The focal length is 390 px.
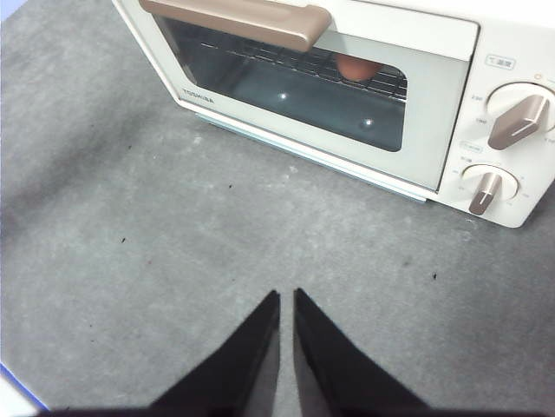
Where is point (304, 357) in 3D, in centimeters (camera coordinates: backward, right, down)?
(-9.2, 0.5, 3.5)

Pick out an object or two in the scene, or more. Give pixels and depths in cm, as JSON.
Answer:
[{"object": "grey table", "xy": [130, 218], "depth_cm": 41.6}]

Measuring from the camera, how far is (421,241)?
1.125 feet

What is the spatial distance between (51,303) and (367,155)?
0.335 metres

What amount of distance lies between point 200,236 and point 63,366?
16.6cm

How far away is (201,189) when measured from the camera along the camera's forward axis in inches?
16.38

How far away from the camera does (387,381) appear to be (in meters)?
0.073

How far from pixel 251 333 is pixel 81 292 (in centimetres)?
35.6

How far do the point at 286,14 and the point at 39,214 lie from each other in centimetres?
37.3

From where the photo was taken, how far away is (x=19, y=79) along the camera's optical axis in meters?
0.574

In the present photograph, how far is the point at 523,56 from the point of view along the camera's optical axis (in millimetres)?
184

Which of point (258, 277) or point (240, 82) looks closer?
point (258, 277)

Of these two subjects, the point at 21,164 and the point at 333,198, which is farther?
the point at 21,164

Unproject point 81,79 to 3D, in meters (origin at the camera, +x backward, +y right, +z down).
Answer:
(-0.544, -0.280, -0.177)

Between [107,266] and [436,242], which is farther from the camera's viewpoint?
[107,266]

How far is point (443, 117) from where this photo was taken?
0.248 m

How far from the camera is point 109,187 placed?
443 millimetres

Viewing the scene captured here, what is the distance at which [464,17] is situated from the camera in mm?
185
